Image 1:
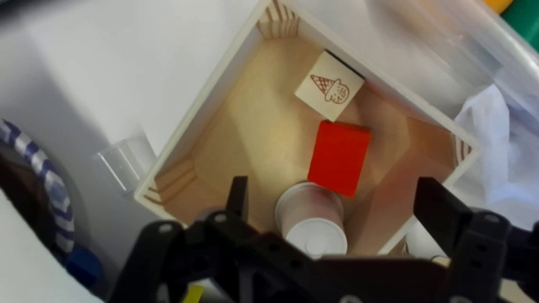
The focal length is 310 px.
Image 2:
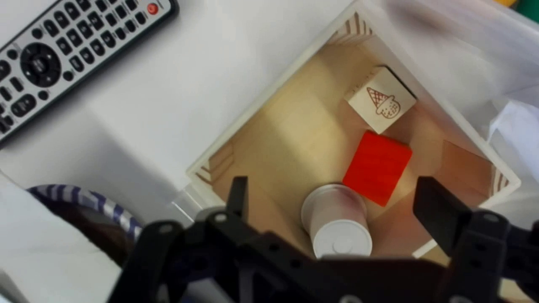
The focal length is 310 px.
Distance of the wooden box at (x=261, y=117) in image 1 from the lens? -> 220 millimetres.
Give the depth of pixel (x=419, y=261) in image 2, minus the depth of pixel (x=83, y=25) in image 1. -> -122 millimetres.
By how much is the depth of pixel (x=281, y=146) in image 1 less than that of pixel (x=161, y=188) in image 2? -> 36 millimetres.
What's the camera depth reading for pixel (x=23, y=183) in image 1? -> 233 millimetres.
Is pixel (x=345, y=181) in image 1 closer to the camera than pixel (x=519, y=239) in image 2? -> Nope.
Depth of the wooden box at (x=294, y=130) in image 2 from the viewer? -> 234 millimetres.
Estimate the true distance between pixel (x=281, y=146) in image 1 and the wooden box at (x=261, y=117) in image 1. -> 25 millimetres.
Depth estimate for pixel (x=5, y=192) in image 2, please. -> 203 millimetres.
